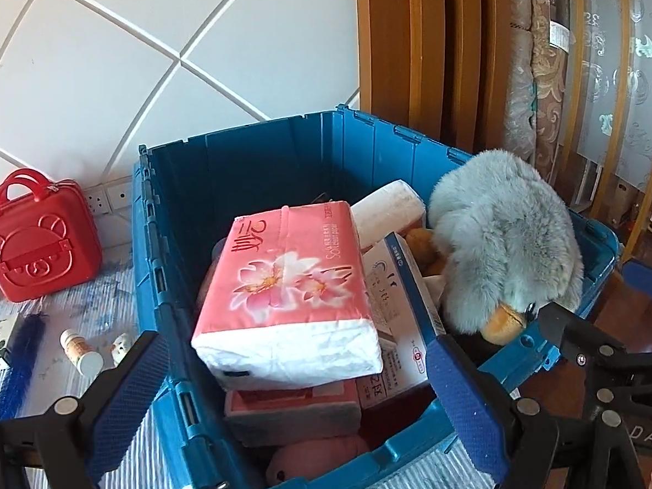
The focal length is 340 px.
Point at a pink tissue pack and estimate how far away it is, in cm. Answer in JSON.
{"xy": [284, 317], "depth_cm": 14.9}
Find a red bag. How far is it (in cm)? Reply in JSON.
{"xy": [37, 242], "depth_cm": 58.3}
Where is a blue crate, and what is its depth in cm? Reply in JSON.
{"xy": [189, 188], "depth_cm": 59.2}
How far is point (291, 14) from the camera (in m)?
0.684
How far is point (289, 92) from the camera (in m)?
0.793
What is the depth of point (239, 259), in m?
0.196
